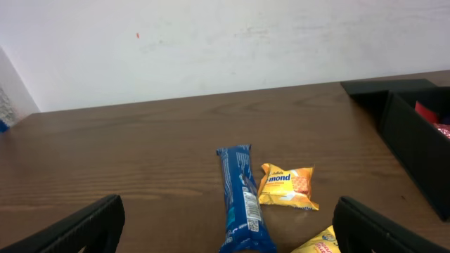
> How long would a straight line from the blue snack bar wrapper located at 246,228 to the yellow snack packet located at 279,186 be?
About 0.078 m.
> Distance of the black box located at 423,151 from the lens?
About 0.277 m.
